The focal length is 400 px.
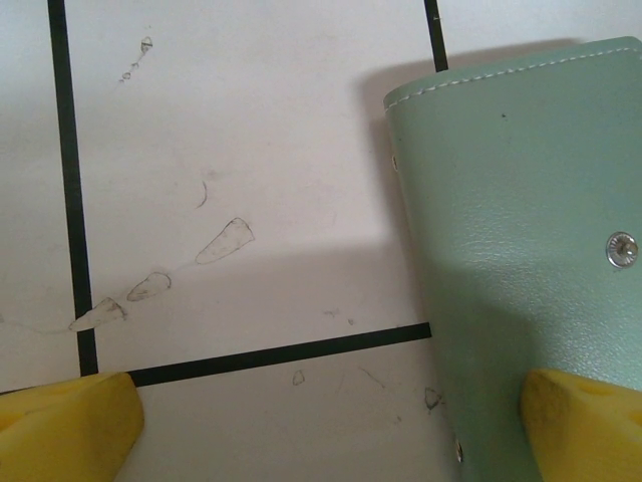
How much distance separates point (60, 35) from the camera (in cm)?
9.8

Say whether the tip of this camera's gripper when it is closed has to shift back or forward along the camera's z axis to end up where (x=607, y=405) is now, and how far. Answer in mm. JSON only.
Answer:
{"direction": "back", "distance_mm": 22}

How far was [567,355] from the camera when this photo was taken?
0.090 meters

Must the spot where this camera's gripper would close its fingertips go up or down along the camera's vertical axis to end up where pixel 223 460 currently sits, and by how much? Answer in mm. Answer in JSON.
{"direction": "down", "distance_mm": 17}

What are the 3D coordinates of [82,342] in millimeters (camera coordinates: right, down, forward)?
(-55, 23, 92)

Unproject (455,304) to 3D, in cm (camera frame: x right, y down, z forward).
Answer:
(3.2, 1.4, 9.1)

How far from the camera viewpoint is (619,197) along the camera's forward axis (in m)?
0.094

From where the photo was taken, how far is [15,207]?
93mm

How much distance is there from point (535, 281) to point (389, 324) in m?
0.036

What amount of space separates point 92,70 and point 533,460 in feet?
0.459

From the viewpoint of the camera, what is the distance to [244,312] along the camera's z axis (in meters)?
0.098

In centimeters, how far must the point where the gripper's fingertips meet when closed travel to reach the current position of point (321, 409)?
0.8

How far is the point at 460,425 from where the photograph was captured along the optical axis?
0.303 ft

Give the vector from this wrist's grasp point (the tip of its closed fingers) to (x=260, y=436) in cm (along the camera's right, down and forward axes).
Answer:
(-1.6, 1.2, 0.2)

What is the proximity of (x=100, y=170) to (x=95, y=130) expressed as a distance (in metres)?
0.010

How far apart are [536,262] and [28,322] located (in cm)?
11.8

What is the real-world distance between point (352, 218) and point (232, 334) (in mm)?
42

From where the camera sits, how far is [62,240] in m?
0.093

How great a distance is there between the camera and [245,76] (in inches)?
4.08

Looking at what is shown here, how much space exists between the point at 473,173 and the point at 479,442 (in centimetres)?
6.1

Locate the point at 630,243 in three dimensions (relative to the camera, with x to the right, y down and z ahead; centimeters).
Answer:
(7.4, 0.0, 9.3)

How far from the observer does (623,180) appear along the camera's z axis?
0.309 feet
